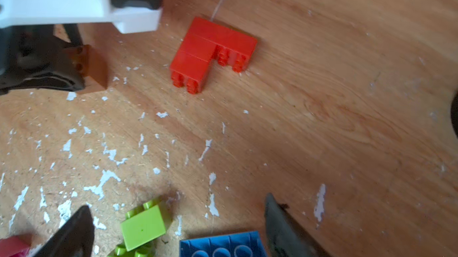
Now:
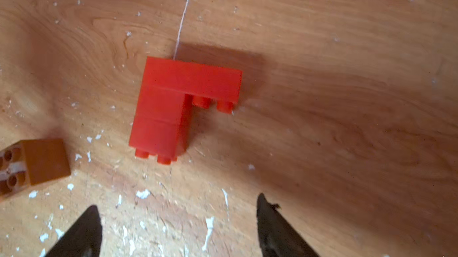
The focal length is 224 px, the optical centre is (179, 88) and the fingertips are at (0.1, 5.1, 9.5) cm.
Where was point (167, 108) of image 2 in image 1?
[202, 50]
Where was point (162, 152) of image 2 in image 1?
[193, 77]
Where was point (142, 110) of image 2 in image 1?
[183, 48]
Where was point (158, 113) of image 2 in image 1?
[195, 52]
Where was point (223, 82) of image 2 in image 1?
[244, 43]
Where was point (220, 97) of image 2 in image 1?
[240, 52]
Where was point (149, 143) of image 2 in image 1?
[184, 69]
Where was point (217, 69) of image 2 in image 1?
[241, 35]
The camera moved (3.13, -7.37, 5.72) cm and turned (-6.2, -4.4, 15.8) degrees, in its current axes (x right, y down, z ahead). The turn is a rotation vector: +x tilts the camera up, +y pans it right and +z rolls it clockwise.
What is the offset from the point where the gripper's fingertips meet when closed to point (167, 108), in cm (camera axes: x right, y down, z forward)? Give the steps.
In image 1: (202, 50)
Lens distortion: small
Without the rotation = (202, 50) rotated by (6.2, 4.4, -15.8) degrees = (205, 17)
Parallax in y = 17 - 108 = -91 px
Pixels from centre = 17 - 88 = -71 px
Depth = (focal length · move down - pixels from centre · move ahead) / parallax = (224 · (-7.37) - (-71) · 5.72) / (-91) = (-1650.88 - (-406.12)) / (-91) = -1244.76 / (-91) = 13.7 cm
Right of the camera = (x - centre x) · depth / focal length = (167 - 179) · 13.7 / 224 = -0.7 cm
Down from the camera = (y - centre y) · depth / focal length = (108 - 88) · 13.7 / 224 = 1.2 cm
Offset = (right, down, depth) - fingertips = (-0.7, 1.2, 13.7) - (0.1, 5.1, 9.5) = (-0.8, -3.9, 4.2) cm
Would the fingertips close on that exact spot? no
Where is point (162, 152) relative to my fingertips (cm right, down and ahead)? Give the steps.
In image 1: (193, 77)
Lens distortion: small
Without the rotation = (193, 77) rotated by (6.2, 4.4, -15.8) degrees = (203, 47)
Parallax in y = 47 - 152 = -105 px
Pixels from centre = 47 - 88 = -41 px
Depth = (focal length · move down - pixels from centre · move ahead) / parallax = (224 · (-7.37) - (-41) · 5.72) / (-105) = (-1650.88 - (-234.52)) / (-105) = -1416.36 / (-105) = 13.5 cm
Right of the camera ≈ -1.0 cm
Down from the camera ≈ 3.6 cm
Offset = (right, down, depth) - fingertips = (-1.0, 3.6, 13.5) - (0.1, 5.1, 9.5) = (-1.1, -1.5, 4.0) cm
Would the fingertips close on that exact spot? no
